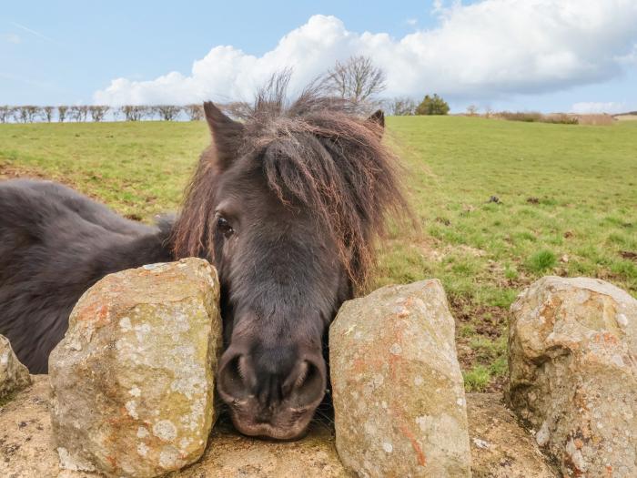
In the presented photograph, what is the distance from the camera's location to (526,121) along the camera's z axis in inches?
2020

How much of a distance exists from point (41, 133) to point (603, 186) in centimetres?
3123

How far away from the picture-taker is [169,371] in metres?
1.83

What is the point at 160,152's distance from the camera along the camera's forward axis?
22.2 metres

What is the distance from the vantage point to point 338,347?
2080 mm

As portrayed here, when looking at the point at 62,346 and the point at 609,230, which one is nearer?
the point at 62,346

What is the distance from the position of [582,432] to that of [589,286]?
704 millimetres

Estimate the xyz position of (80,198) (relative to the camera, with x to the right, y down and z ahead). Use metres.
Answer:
(-2.76, -0.46, 5.38)

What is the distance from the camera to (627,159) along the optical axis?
28.0m

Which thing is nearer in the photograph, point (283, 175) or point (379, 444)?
point (379, 444)

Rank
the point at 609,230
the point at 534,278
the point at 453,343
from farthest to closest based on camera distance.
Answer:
the point at 609,230
the point at 534,278
the point at 453,343

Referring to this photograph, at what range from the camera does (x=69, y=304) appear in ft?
11.9

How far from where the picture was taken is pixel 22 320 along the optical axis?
12.3ft

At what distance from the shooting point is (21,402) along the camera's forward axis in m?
2.29

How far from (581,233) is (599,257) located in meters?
2.22

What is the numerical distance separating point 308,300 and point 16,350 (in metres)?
2.83

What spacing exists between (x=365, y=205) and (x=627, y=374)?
5.07 feet

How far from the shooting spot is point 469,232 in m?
10.2

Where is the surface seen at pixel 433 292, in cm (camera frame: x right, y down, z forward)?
(55, 25, 220)

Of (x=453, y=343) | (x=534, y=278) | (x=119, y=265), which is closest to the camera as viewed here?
(x=453, y=343)

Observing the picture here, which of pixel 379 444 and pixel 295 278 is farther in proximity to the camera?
pixel 295 278

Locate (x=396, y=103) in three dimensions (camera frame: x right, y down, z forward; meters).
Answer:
(10.19, -17.76, 60.66)

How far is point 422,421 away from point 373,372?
26 cm
